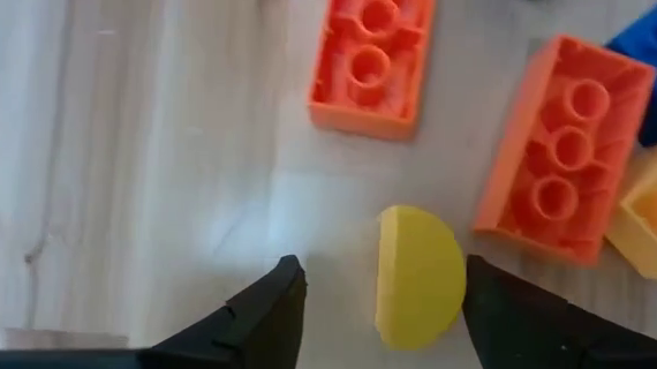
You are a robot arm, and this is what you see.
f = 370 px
If the camera pans left, does the orange rectangular plastic block near (572, 127) leave the frame later or earlier than whatever is at the centre right now?
A. later
B. earlier
B
A curtain drawn sideways across the camera's view hides the yellow half-round block near (421, 280) sooner than the orange rectangular plastic block near (572, 127). Was it drawn from the right or left?
A. right
B. left
B
If this picture were rotated 90 degrees clockwise, which of the yellow half-round block near (421, 280) or the orange rectangular plastic block near (572, 127) would be further left?
A. the yellow half-round block
B. the orange rectangular plastic block
A
